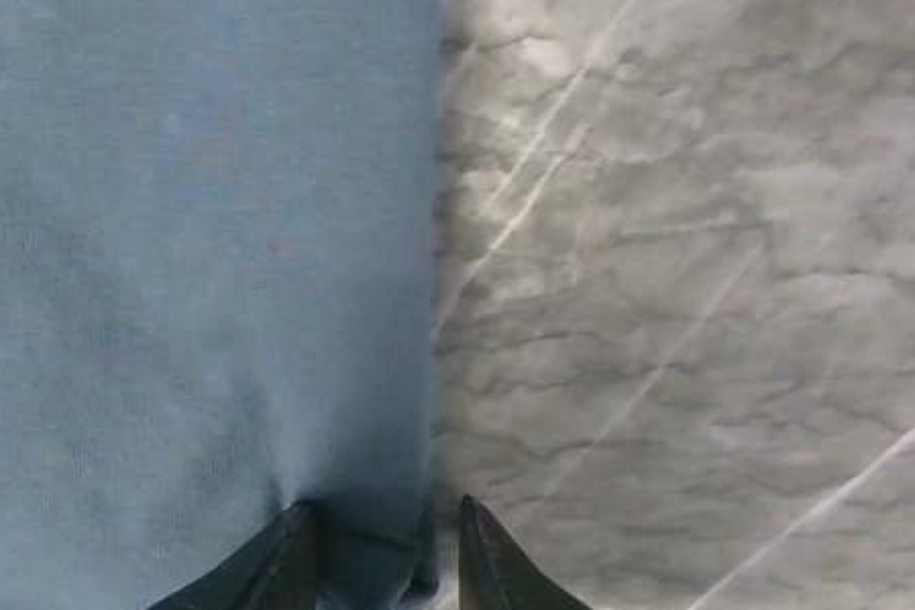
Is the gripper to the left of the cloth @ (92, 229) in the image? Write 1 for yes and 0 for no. 0
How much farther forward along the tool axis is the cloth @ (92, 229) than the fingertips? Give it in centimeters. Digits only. 2.3
